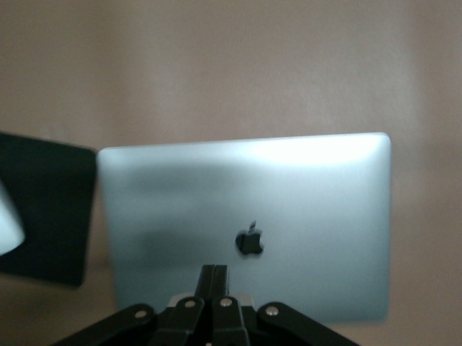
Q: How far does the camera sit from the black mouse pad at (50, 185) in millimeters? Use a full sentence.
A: The black mouse pad at (50, 185) sits 303mm from the camera.
